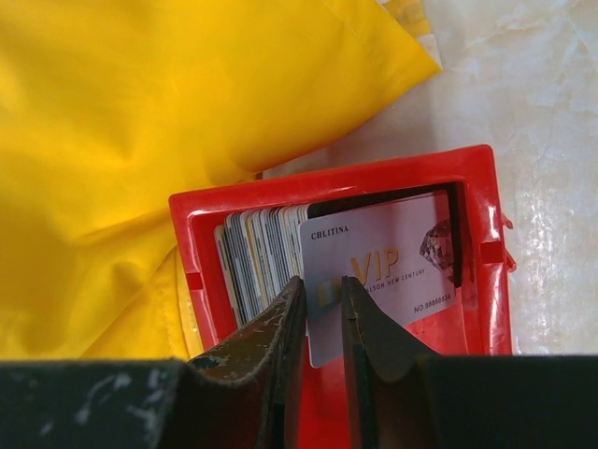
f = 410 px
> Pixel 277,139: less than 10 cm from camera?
No.
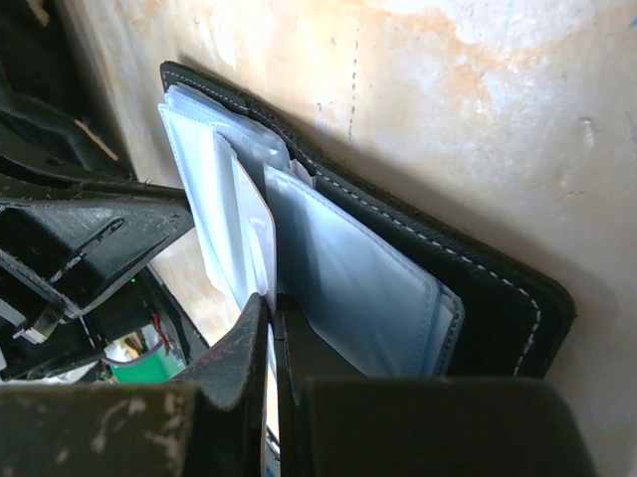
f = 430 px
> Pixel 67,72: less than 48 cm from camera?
Yes.
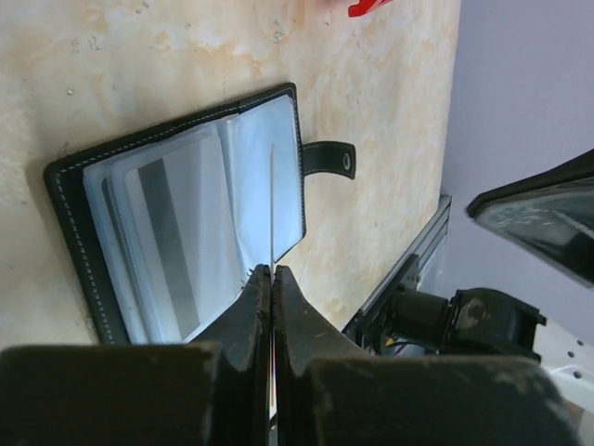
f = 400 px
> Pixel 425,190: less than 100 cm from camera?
Yes.
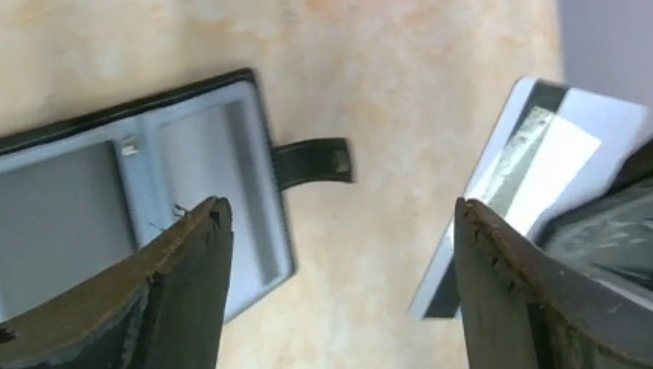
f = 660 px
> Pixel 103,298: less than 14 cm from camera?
Yes.
